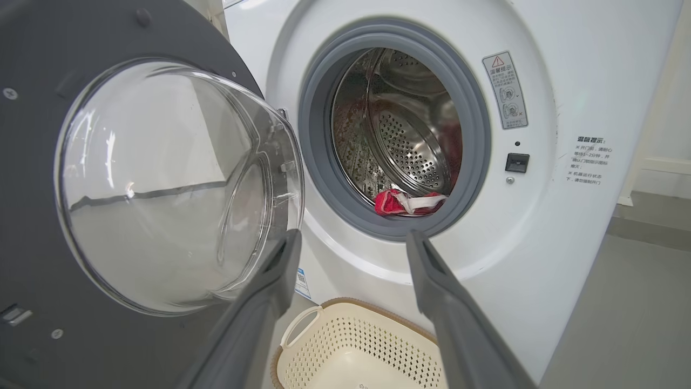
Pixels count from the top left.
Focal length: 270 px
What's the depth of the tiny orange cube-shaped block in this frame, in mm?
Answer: Can't see any tiny orange cube-shaped block.
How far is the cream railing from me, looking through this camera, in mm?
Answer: Cream railing not visible.
